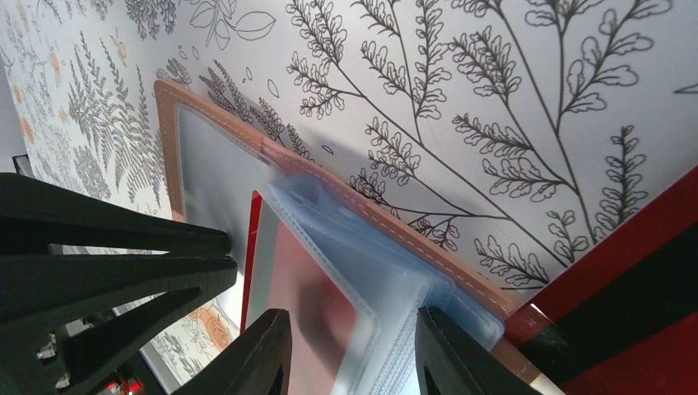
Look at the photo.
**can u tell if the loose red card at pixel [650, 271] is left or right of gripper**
right

